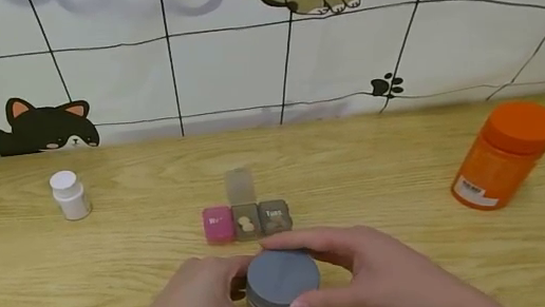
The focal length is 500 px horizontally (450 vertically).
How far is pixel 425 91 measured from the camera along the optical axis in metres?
0.620

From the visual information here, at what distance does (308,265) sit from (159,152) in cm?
29.8

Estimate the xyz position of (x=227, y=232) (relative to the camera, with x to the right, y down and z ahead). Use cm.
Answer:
(-4.4, 8.6, 49.6)

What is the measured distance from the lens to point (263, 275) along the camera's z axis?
36.0 cm

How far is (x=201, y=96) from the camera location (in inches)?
22.63

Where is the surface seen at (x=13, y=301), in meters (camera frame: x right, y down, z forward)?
(-0.254, 0.162, 0.445)

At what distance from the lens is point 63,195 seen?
49.4 cm

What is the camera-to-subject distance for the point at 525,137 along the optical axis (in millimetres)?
478

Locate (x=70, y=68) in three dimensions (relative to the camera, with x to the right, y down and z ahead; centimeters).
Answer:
(-21.1, -10.2, 51.2)

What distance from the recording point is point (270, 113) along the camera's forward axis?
0.619 m

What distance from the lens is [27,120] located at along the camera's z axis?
0.554 m

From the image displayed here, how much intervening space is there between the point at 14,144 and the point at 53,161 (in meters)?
0.055

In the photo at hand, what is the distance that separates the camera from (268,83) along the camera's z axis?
1.895 ft

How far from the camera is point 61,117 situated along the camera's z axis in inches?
21.98
